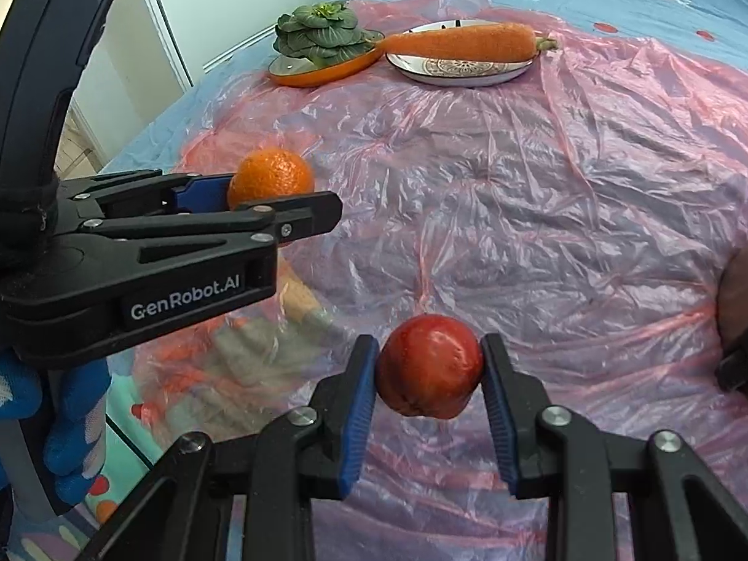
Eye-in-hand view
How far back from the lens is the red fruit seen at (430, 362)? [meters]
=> About 0.098 m.
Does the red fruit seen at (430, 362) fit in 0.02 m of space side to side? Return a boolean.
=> False
